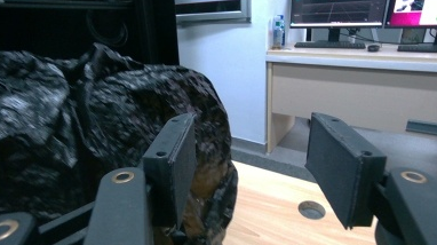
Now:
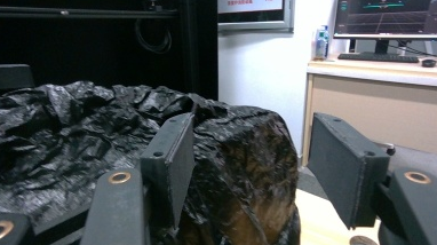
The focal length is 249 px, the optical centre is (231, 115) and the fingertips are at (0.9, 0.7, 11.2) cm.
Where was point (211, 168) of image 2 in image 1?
[117, 111]
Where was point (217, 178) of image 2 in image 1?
[125, 120]
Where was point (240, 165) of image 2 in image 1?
[157, 115]
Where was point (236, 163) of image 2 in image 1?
[152, 113]
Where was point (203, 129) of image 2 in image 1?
[113, 79]
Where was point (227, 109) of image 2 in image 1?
[144, 65]
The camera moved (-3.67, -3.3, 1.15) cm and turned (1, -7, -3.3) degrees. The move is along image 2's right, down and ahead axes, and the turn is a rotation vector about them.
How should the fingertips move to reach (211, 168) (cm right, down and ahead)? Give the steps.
Match in image 1: (117, 111)
Lens distortion: small
Without the rotation = (117, 111) rotated by (-1, 7, 3.3) degrees = (152, 110)
Parallax in x = 152 - 211 = -59 px
Pixels from centre = 152 - 231 = -79 px
Depth = (focal length · move right - pixels from centre · move ahead) / parallax = (249 · (-3.67) - (-79) · 1.15) / (-59) = (-913.83 - (-90.85)) / (-59) = -822.98 / (-59) = 13.9 cm
Right of the camera = (x - centre x) · depth / focal length = (211 - 231) · 13.9 / 249 = -1.1 cm
Down from the camera = (y - centre y) · depth / focal length = (168 - 115) · 13.9 / 249 = 3.0 cm
From the fingertips = (right, down, depth) - fingertips = (-1.1, 3.0, 13.9) - (0.9, 0.7, 11.2) = (-2.0, 2.3, 2.7) cm
Would closing now pinch that exact spot? no
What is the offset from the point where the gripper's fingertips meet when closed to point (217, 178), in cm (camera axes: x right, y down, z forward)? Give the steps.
Match in image 1: (125, 120)
Lens distortion: small
Without the rotation = (125, 120) rotated by (-1, 7, 3.3) degrees = (159, 119)
Parallax in y = 119 - 178 = -59 px
Pixels from centre = 119 - 115 = 4 px
Depth = (focal length · move down - pixels from centre · move ahead) / parallax = (249 · (-3.3) - 4 · 1.15) / (-59) = (-821.7 - 4.6) / (-59) = -826.3 / (-59) = 14.0 cm
Right of the camera = (x - centre x) · depth / focal length = (217 - 231) · 14.0 / 249 = -0.8 cm
Down from the camera = (y - centre y) · depth / focal length = (178 - 115) · 14.0 / 249 = 3.5 cm
From the fingertips = (right, down, depth) - fingertips = (-0.8, 3.5, 14.0) - (0.9, 0.7, 11.2) = (-1.7, 2.8, 2.8) cm
Would closing now pinch that exact spot? no
